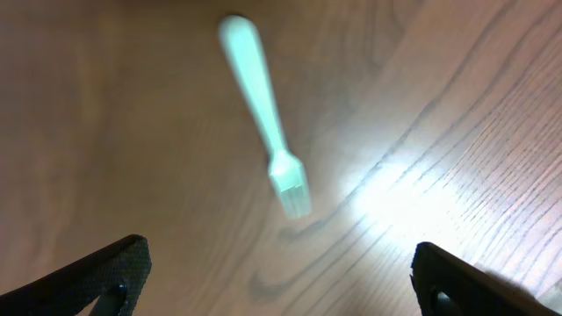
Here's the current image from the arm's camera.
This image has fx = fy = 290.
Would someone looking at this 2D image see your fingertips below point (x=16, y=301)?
no
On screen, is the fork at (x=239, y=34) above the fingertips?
yes
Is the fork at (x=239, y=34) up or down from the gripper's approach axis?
up
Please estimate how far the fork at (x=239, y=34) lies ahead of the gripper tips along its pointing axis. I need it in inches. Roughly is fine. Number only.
5
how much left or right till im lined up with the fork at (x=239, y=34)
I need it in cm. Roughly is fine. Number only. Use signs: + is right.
-3
